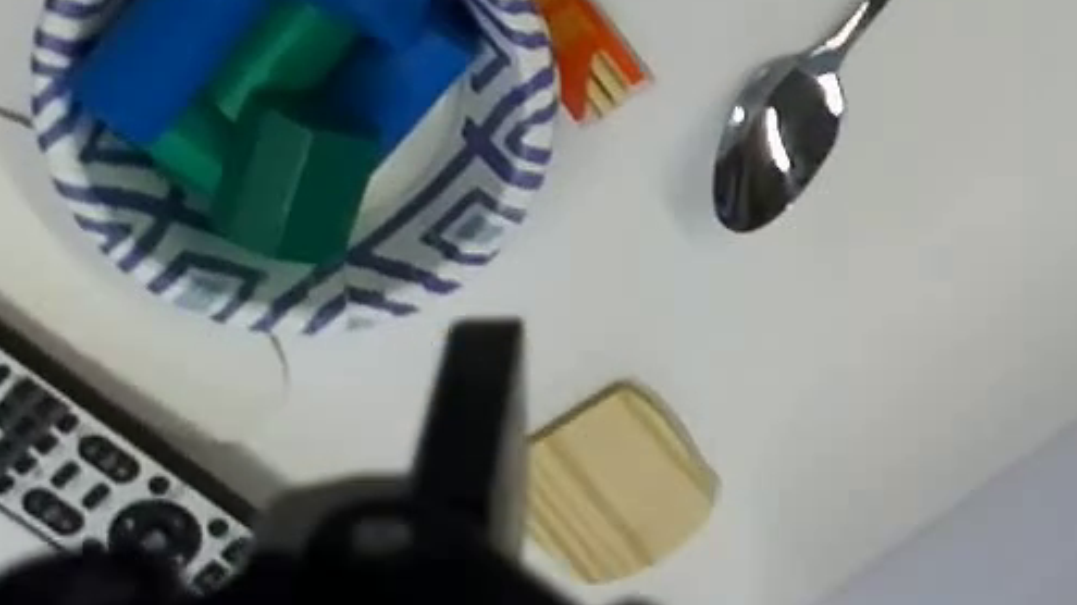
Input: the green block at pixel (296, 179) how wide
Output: ~3.8 centimeters
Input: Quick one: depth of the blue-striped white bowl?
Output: ~50.0 centimeters
